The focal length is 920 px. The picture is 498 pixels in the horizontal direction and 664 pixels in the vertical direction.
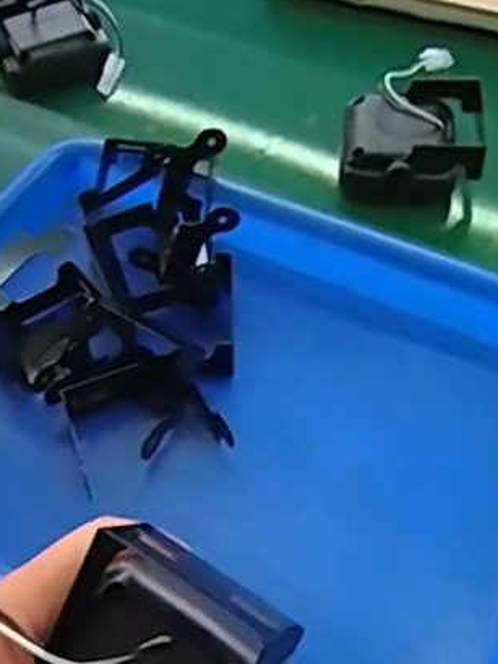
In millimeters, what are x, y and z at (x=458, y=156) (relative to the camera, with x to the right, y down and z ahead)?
(116, -98, 513)

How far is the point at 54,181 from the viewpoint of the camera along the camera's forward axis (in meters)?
0.516

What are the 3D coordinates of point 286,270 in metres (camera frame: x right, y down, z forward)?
(0.019, -0.033, 0.480)

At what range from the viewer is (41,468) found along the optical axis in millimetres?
428

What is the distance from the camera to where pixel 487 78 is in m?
0.633

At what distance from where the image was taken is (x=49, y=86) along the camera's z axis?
0.618 m

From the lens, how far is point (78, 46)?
59.2 cm

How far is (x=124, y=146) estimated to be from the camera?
0.503m

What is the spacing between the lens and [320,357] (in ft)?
1.522

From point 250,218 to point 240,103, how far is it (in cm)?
29.4

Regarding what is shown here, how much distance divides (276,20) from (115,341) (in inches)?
14.33

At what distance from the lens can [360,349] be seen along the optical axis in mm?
467

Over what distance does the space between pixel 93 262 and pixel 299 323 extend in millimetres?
119

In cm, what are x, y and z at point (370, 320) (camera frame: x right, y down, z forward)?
(6.2, -0.7, 47.2)

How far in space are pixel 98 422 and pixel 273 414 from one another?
8.6cm

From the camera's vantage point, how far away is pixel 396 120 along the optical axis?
555 mm

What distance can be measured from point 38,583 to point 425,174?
1.094 feet

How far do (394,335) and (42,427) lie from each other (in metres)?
0.181
